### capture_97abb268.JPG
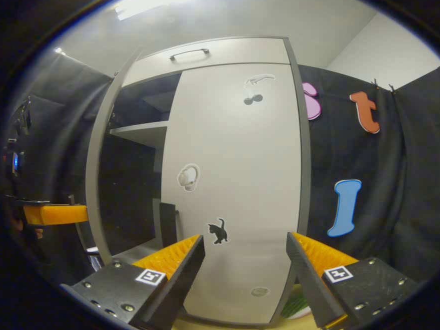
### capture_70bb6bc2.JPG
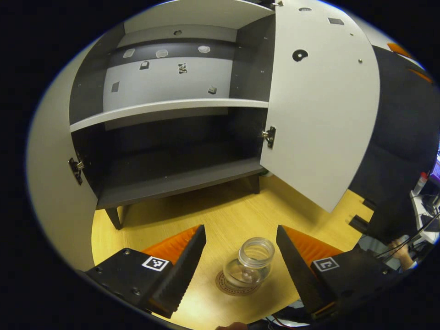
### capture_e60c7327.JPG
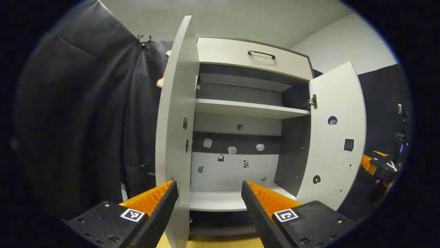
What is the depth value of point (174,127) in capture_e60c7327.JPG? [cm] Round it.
~18 centimetres

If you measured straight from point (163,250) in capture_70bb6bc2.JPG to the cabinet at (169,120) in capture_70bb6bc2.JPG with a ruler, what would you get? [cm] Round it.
~49 centimetres

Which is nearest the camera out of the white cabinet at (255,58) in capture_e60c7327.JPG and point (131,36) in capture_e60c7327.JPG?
the white cabinet at (255,58) in capture_e60c7327.JPG

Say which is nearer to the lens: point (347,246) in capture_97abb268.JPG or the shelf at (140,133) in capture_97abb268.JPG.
the shelf at (140,133) in capture_97abb268.JPG

